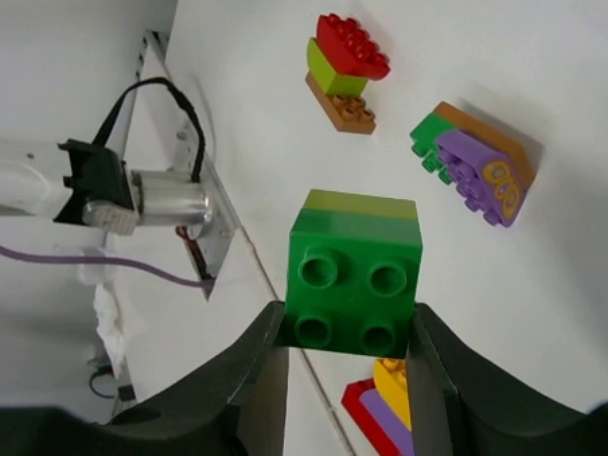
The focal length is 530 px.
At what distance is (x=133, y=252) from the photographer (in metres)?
0.92

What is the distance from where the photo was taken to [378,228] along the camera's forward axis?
0.426 ft

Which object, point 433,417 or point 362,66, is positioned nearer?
point 433,417

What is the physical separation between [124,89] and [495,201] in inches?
31.18

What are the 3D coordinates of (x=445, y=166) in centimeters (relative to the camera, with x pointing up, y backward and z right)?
(3.3, -27.4, 7.5)

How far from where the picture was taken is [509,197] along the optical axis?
27.7 centimetres

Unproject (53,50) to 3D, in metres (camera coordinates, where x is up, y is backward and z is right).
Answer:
(0.265, -0.830, -0.372)

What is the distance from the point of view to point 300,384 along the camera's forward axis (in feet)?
1.60

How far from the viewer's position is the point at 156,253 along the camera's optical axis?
821 mm

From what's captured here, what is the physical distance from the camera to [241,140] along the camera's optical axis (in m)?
0.59

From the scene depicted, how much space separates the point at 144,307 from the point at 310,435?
493mm

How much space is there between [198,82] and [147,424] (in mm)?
658

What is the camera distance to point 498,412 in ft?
0.23

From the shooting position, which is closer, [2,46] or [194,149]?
[194,149]

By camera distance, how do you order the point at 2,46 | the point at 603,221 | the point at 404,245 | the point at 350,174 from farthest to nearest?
the point at 2,46
the point at 350,174
the point at 603,221
the point at 404,245

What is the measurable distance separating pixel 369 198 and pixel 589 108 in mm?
169

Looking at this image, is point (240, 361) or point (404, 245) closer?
point (240, 361)

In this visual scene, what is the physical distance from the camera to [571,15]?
259mm

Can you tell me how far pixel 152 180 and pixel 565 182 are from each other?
46.9 centimetres

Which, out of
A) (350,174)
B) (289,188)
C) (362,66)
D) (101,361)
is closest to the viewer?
(362,66)

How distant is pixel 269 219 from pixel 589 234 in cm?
33.4

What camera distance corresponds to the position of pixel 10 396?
1.43 m

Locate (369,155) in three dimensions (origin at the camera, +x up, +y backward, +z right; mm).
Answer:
(55, -402, 50)
